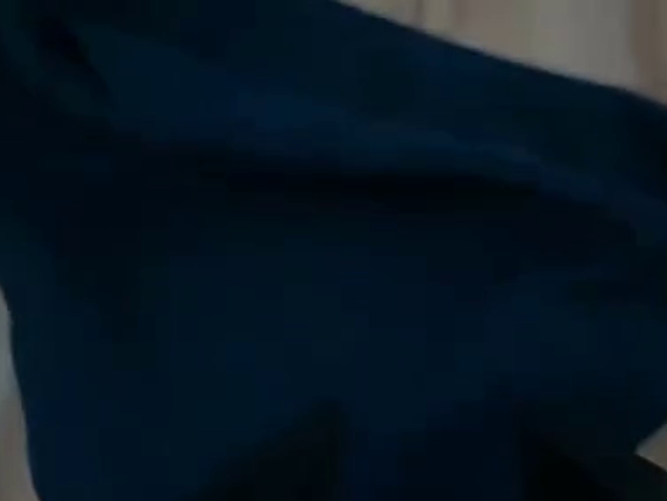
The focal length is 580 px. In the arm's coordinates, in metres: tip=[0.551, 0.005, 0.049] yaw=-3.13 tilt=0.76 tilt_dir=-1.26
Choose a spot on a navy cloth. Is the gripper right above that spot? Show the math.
Navy cloth: at (300, 213)
Where the gripper would land: (462, 457)
Error right in the image: about -0.047 m
Error up in the image: about 0.078 m
Image right, in the arm's axes = (cos(yaw), sin(yaw)) = (cos(-3.13), sin(-3.13)) = (-1.000, -0.012)
Image up, in the arm's axes = (-sin(yaw), cos(yaw)) = (0.012, -1.000)
Move = error right * image right + error up * image up = -0.047 * (-1.000, -0.012) + 0.078 * (0.012, -1.000) = (0.048, -0.077) m
Goal = tip + move = (0.551, 0.005) + (0.048, -0.077) = (0.599, -0.072) m
Distance to move = sqrt(0.048^2 + (-0.077)^2) = 0.091 m
Lined up (within 0.02 m)? 0.091 >= 0.02, so no
